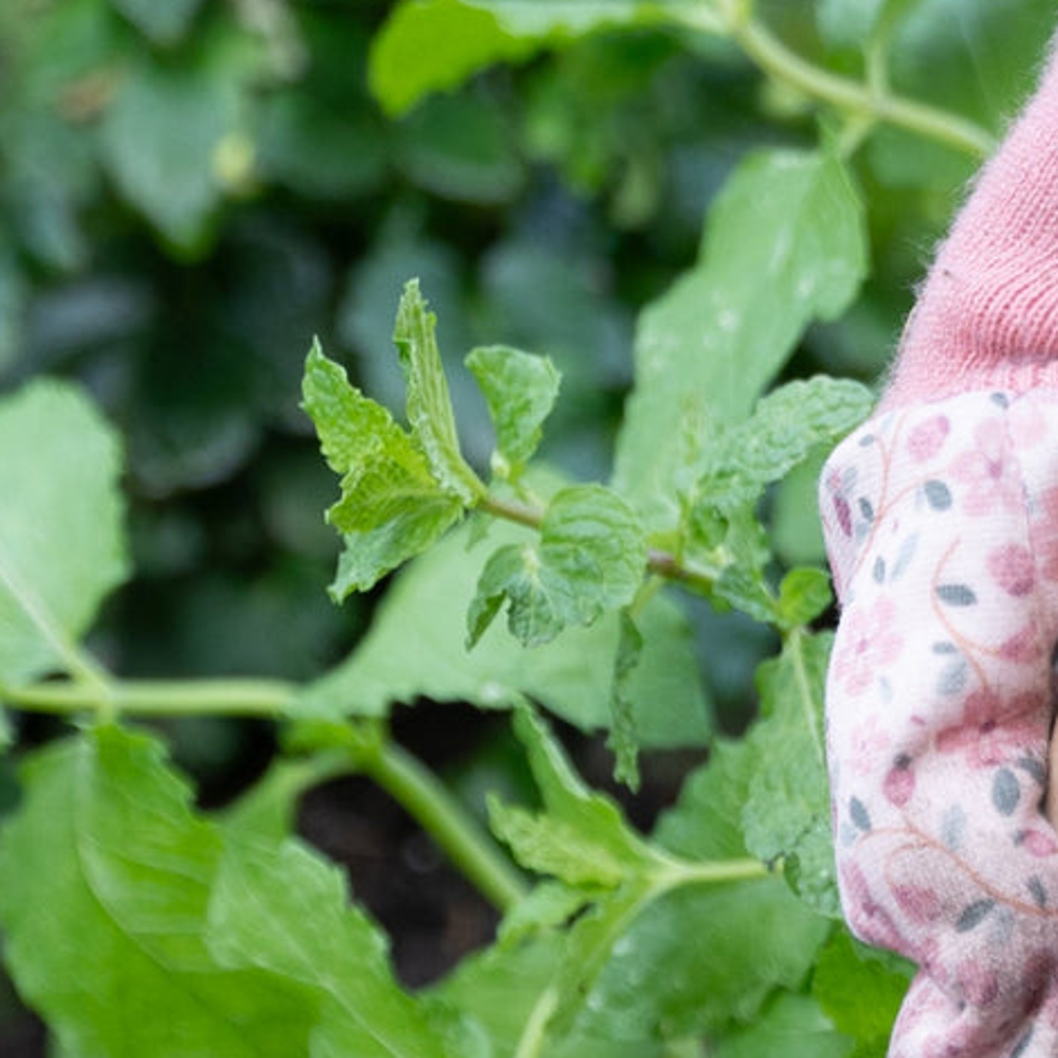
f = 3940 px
**Looking at this photo, what's the depth of the broad green leaf at (505, 660)?
a. 204 millimetres
b. 917 millimetres
c. 556 millimetres
d. 337 millimetres**
c

**what depth is the plant stem at (829, 82) at
a. 296 millimetres
b. 580 millimetres
c. 151 millimetres**
b

